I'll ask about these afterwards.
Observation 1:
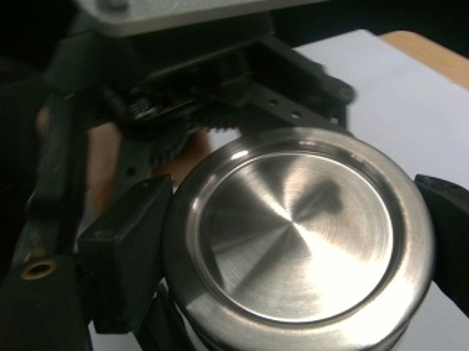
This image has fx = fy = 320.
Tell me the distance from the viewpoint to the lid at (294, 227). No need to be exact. 8 cm
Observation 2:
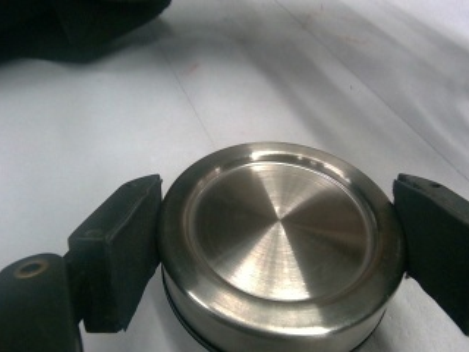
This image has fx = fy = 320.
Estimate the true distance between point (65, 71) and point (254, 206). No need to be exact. 16 cm
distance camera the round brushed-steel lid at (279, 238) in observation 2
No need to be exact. 8 cm
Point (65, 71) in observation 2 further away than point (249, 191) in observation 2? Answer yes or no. Yes
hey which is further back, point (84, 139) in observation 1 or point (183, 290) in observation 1 Point (84, 139) in observation 1
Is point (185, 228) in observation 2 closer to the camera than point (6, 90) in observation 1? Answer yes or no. Yes
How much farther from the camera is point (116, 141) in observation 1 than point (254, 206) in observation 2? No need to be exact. 2 cm
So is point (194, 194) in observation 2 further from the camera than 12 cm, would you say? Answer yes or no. No
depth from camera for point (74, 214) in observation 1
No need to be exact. 10 cm
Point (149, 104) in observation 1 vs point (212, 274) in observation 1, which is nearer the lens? Point (212, 274) in observation 1
